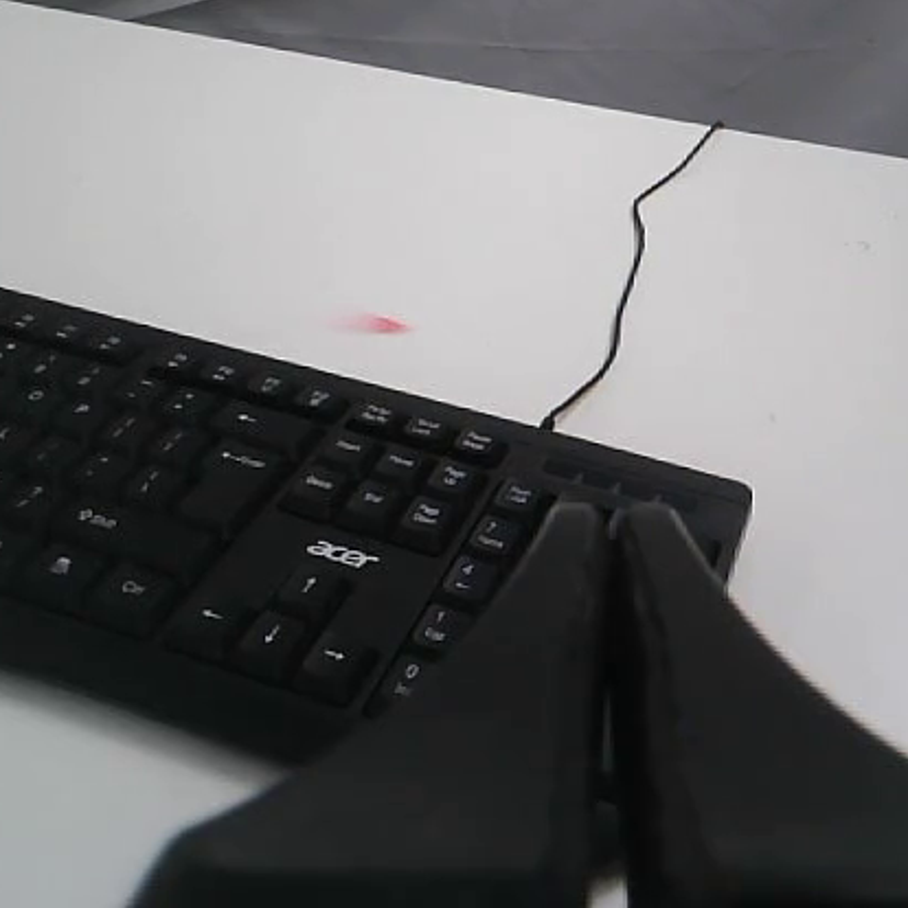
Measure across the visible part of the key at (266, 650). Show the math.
Actual span ~ 1.6 cm
Endpoints: (255, 673), (283, 617)
Apparent span = sqrt((283 - 255)**2 + (673 - 617)**2) = 63 px
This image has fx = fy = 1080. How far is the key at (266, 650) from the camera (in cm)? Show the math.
Distance from the camera = focal length * actual span / apparent span = 1080 * 1.6 / 63 = 27.4 cm
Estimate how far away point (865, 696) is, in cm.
32.9
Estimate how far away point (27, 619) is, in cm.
30.3
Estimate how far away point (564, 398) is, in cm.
43.6
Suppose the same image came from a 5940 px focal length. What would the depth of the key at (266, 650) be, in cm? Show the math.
Distance from the camera = focal length * actual span / apparent span = 5940 * 1.6 / 63 = 150.9 cm
